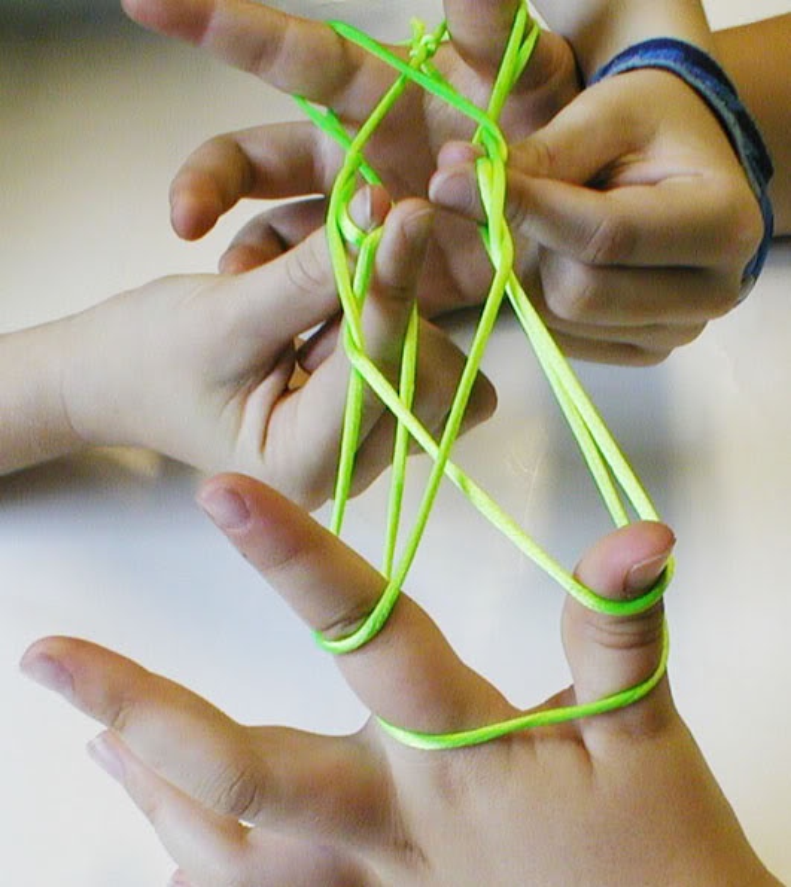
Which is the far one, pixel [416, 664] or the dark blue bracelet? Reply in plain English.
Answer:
The dark blue bracelet, by depth.
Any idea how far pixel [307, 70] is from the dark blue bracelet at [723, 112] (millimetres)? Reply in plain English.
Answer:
100 mm
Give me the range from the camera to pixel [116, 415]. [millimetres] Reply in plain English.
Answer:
About 486 mm from the camera.
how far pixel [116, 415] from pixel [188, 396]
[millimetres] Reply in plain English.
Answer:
Looks like 26 mm.
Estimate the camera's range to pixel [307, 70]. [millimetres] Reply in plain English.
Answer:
It's 470 mm away.
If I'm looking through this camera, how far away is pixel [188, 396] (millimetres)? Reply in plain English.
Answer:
About 469 mm.
